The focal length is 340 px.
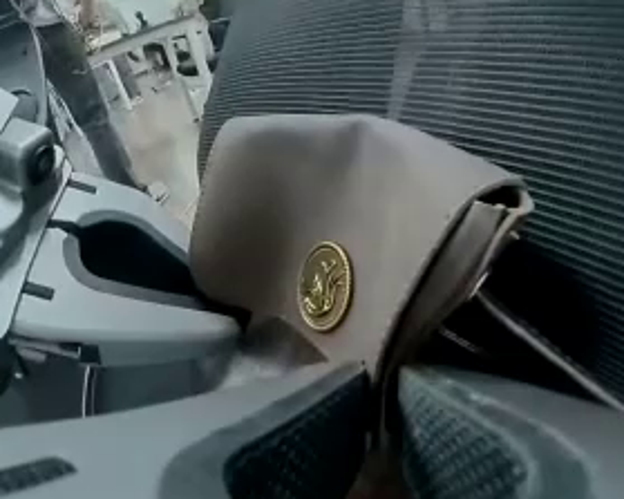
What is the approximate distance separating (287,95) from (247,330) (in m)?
0.152

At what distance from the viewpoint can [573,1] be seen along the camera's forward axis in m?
0.089

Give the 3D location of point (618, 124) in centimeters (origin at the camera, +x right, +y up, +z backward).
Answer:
(11.2, 4.4, -8.7)

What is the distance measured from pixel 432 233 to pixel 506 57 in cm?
9.5

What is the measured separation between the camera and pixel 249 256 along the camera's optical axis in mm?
152

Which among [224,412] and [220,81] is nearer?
[224,412]

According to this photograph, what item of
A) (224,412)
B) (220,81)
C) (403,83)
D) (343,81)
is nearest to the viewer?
(224,412)

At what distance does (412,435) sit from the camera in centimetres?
10.0

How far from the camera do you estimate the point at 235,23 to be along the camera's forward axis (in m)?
0.263

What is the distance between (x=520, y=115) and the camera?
116 mm

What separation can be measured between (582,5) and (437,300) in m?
0.135

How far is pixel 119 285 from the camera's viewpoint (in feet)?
0.487

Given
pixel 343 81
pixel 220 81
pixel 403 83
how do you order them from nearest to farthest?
pixel 403 83 → pixel 343 81 → pixel 220 81

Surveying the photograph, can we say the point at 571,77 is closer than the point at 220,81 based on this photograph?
Yes

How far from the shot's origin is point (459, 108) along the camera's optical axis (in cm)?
13.6

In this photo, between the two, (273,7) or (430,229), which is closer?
(430,229)

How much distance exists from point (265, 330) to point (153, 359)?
0.162ft

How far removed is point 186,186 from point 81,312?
1.732 meters

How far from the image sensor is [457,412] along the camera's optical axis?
8.2cm

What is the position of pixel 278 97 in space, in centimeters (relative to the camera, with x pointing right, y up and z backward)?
(-2.6, 10.5, -22.3)

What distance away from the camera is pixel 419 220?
99 millimetres

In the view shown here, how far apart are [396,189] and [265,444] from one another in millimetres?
80

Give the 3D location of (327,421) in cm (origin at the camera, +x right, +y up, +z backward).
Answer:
(0.3, -4.9, -9.3)
